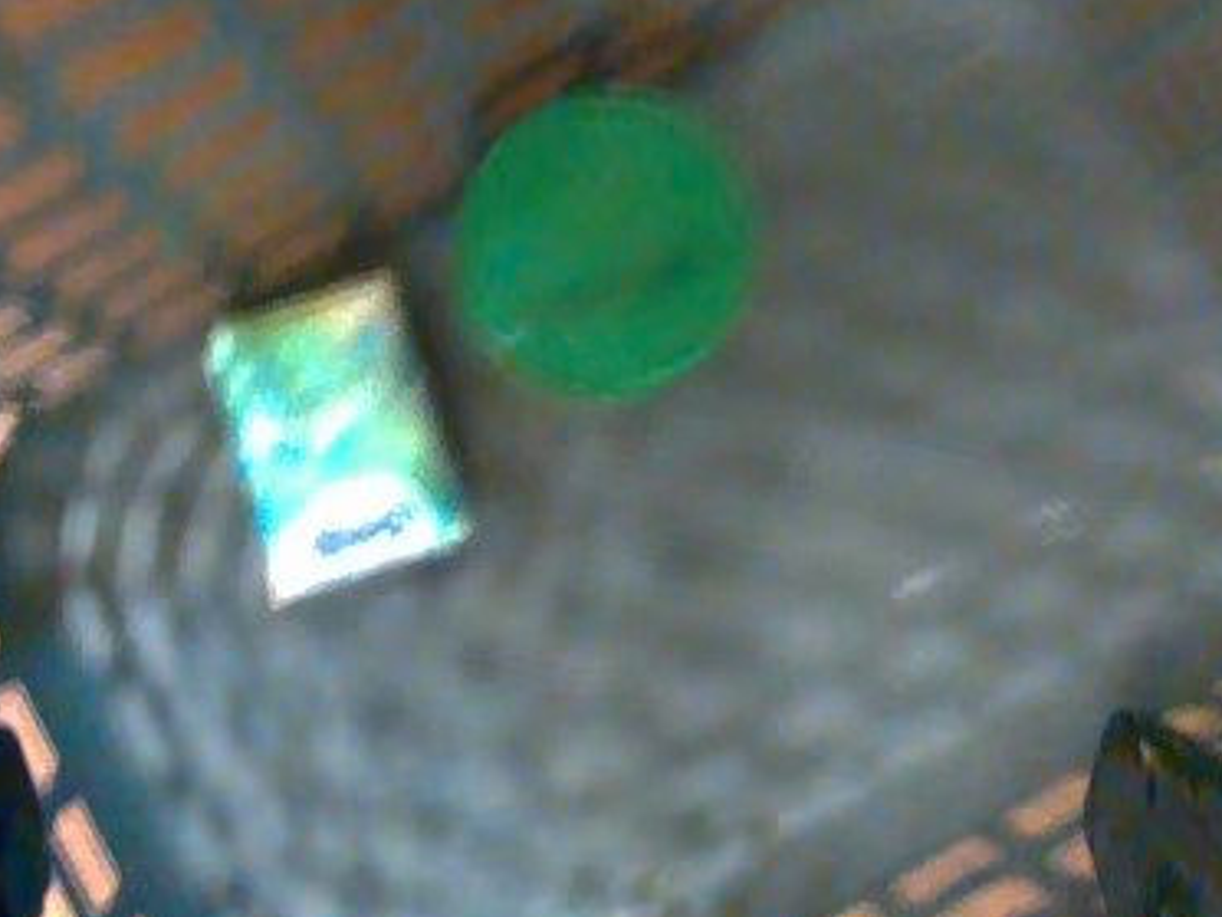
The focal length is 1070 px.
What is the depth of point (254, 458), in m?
0.29
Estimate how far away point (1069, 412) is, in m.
0.33
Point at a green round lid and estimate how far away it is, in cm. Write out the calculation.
Location: (609, 198)
Endpoints: (604, 93), (604, 396)
Size in the image = 396 - 93 = 303 px
True size ≈ 6.9 cm
Distance = focal length × true size / size in the image = 1070 × 6.9 / 303 = 24.4 cm
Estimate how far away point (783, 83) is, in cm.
33.0
